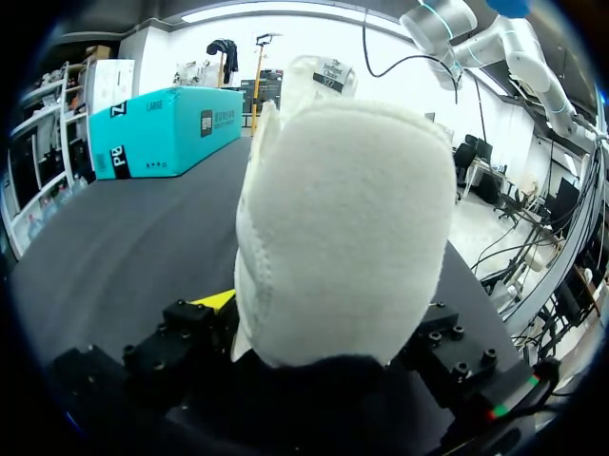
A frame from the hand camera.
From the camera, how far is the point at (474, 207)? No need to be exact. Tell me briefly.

I'd estimate 2.6 metres.

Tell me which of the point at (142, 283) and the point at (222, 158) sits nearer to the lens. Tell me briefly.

That's the point at (142, 283).

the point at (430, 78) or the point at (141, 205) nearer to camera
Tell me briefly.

The point at (141, 205), it seems.

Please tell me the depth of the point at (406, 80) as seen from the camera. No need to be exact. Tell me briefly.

Estimated at 2.3 metres.

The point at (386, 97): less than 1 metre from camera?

Nope

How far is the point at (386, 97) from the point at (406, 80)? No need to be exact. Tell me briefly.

About 0.5 metres.

